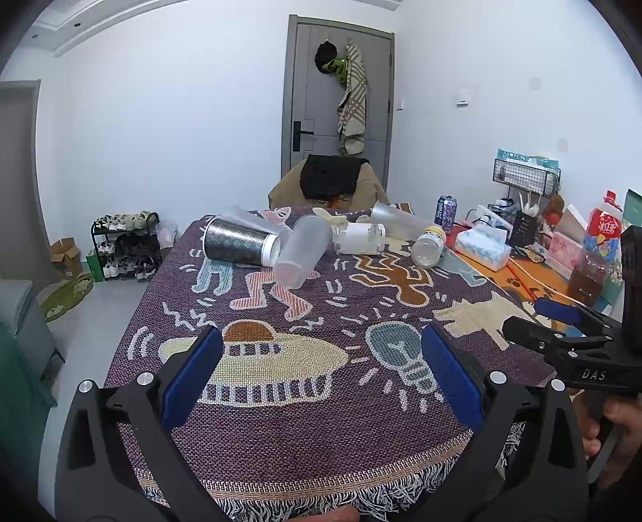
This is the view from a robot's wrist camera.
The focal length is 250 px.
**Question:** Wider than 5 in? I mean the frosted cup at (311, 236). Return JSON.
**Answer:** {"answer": false}

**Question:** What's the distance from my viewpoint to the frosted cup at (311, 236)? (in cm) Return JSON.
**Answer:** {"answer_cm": 46.1}

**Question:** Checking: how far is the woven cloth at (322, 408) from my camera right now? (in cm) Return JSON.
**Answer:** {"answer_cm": 21.3}

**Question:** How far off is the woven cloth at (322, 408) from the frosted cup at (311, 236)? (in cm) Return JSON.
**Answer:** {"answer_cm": 31.2}

